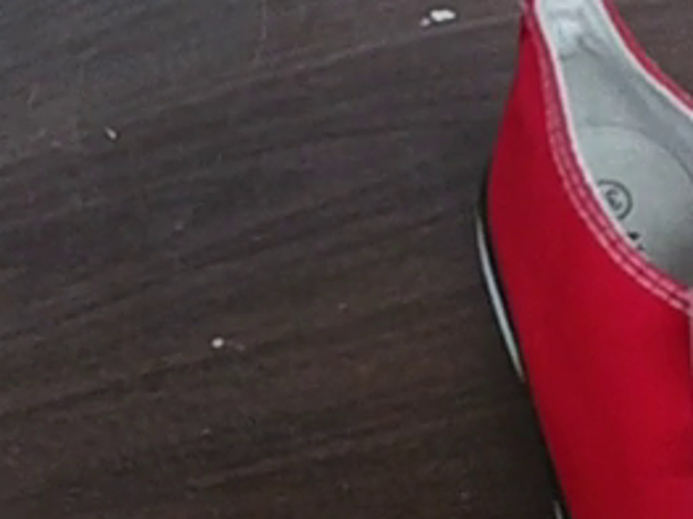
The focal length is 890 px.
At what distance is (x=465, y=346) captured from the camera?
231mm

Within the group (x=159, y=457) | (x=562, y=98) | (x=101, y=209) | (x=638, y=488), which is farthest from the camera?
(x=101, y=209)

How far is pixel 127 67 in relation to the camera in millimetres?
344

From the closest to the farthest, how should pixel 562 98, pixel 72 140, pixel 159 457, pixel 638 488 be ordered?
pixel 638 488, pixel 562 98, pixel 159 457, pixel 72 140

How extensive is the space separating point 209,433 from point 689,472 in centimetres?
13.4

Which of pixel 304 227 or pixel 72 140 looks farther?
pixel 72 140

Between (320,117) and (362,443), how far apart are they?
0.119 metres

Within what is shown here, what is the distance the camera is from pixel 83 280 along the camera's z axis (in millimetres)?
284

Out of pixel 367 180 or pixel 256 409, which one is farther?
pixel 367 180

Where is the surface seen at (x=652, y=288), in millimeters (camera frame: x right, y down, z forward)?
(58, 5, 162)

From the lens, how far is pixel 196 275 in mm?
271

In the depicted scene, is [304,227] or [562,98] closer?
[562,98]

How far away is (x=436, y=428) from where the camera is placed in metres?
0.219

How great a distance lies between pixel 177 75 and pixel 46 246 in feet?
0.272

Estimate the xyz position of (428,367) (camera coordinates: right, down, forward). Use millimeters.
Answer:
(21, 28, 230)

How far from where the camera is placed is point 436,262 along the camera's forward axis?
24.8cm

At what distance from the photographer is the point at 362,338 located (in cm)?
24.1

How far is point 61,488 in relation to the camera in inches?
9.48

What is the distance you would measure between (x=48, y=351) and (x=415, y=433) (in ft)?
0.406

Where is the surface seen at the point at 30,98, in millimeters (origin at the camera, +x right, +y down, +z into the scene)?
(-133, -68, 353)

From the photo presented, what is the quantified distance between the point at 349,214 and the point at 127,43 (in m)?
0.147

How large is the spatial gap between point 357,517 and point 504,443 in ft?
0.134

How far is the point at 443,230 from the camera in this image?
254 millimetres
